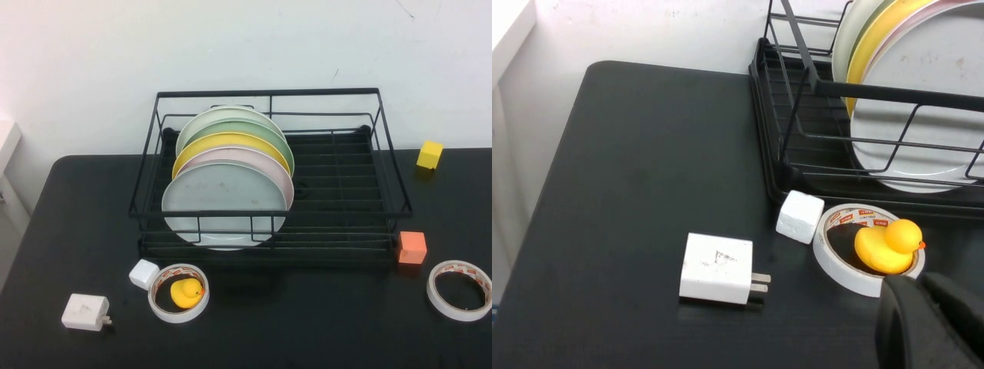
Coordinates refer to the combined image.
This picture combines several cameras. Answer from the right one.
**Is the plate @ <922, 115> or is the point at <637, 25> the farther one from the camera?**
The point at <637, 25>, I'd say.

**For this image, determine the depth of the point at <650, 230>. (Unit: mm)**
I'd say 418 mm.

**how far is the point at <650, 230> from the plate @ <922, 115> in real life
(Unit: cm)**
Roughly 29.6 cm in a straight line.

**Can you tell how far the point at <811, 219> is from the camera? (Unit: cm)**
Estimated at 41.2 cm.

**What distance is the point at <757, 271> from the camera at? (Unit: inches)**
The depth is 15.5 in.

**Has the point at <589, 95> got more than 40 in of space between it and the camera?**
No.

